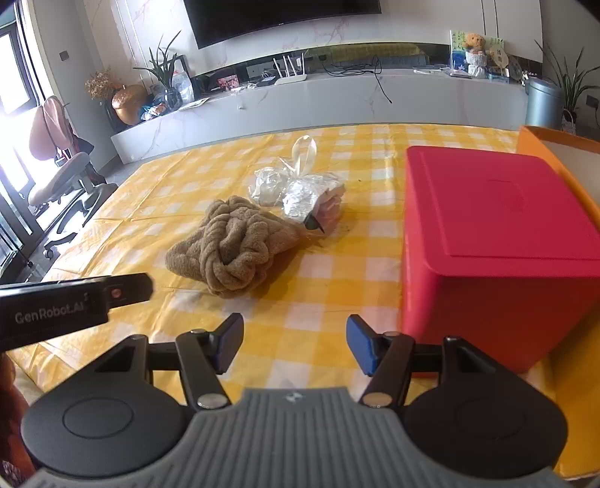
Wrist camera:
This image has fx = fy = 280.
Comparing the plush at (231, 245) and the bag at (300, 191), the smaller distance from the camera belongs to the plush.
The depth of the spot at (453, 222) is 11.6 cm.
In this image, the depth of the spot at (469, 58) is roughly 115.7 cm.
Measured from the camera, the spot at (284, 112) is 159.1 cm away.
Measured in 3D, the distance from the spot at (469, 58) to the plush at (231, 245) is 186.3 cm.
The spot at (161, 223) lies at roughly 39.2 cm from the camera.
